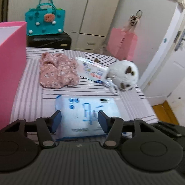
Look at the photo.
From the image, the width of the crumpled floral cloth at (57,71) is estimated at 3.1 inches.
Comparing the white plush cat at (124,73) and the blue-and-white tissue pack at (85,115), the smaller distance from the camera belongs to the blue-and-white tissue pack.
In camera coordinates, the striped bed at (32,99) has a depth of 7.3 inches.
